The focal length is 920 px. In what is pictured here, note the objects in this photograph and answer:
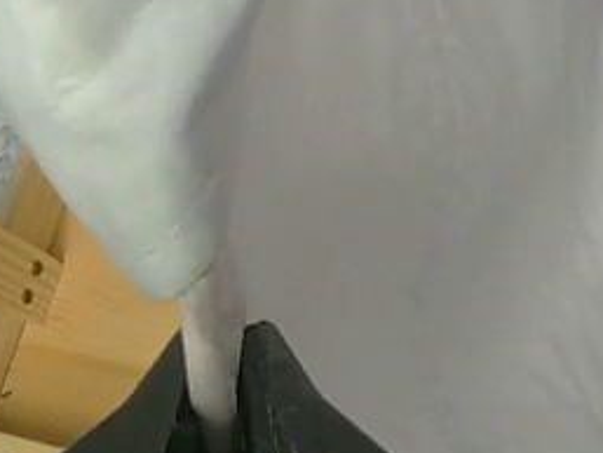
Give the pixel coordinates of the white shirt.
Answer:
[486,184]

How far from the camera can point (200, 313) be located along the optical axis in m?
0.114

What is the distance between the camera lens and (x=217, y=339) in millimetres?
118

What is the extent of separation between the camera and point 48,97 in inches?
3.62

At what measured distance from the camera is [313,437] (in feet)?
0.300

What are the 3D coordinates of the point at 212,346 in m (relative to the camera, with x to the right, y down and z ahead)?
(-0.011, 0.015, 0.117)

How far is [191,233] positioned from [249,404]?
0.79 inches

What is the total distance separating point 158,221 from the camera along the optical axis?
101 mm

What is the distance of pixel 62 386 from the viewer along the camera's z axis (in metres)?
0.602

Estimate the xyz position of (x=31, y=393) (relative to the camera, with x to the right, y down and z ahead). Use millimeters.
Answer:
(-182, 112, 609)

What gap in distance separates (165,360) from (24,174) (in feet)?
1.768

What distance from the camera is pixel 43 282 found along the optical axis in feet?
2.049

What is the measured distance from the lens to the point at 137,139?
9.5 cm
